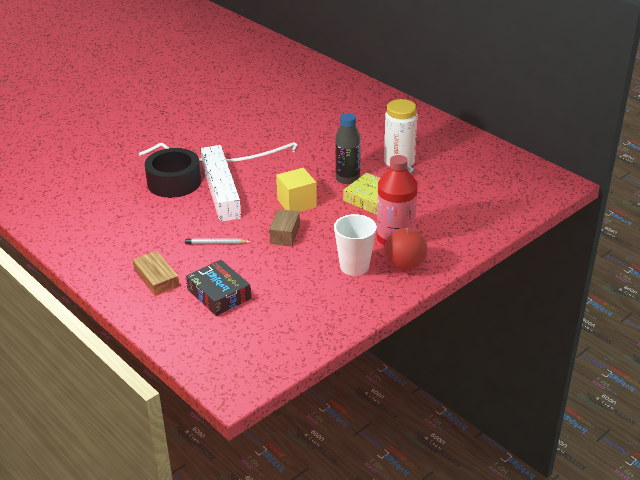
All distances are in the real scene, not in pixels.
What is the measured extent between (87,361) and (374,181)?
72.3 centimetres

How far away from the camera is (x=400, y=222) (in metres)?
1.69

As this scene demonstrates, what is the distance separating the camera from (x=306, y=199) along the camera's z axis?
1.81m

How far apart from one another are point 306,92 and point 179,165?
0.41 metres

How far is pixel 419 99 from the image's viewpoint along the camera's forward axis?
215.9cm

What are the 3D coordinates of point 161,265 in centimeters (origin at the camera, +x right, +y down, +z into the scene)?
(-27.0, 4.3, 165.0)

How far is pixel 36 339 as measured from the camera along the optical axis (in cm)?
147.4

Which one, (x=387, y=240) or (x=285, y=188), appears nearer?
(x=387, y=240)

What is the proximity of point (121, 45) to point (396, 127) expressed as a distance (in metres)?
0.87

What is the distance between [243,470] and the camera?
241.2 cm

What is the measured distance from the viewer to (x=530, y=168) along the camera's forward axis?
6.327 feet

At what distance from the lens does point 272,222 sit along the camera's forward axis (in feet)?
5.69

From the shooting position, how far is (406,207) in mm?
1674

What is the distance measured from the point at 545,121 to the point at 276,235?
60.1 centimetres

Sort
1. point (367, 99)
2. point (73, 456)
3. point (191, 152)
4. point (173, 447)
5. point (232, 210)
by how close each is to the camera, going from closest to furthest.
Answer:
1. point (73, 456)
2. point (232, 210)
3. point (191, 152)
4. point (367, 99)
5. point (173, 447)

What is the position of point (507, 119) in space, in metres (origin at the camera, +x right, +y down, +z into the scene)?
(0.384, -0.247, 1.986)

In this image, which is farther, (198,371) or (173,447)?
(173,447)

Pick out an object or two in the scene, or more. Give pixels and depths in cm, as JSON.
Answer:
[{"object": "cup", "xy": [354, 243], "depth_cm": 160.8}]
